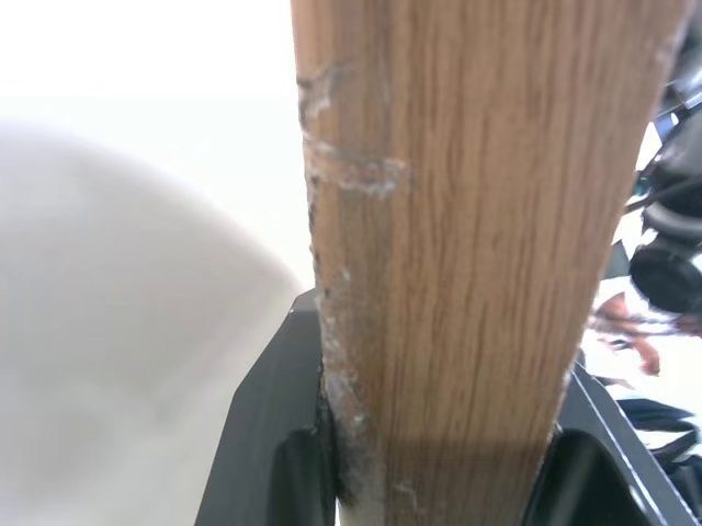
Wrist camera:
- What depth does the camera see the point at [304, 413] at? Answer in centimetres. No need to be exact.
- The point at [304, 413] sits about 6 cm away.
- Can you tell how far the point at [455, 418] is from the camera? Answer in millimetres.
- 57 mm, roughly.
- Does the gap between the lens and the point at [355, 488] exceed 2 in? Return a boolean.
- True
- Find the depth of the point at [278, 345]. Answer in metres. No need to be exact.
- The camera is 0.07 m from the point at [278, 345].
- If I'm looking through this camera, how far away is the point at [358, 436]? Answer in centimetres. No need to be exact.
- That's 6 cm.
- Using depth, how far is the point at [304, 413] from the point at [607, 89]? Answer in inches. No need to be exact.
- About 2 in, straight-line.
